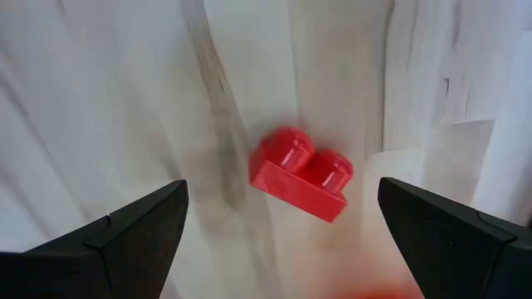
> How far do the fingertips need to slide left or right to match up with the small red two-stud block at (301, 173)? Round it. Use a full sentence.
The lateral shift required before the jaws line up with the small red two-stud block at (301, 173) is 1 cm right.
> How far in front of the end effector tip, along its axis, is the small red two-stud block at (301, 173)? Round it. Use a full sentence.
In the gripper's forward direction, the gap from the tips to the small red two-stud block at (301, 173) measures 5 cm.
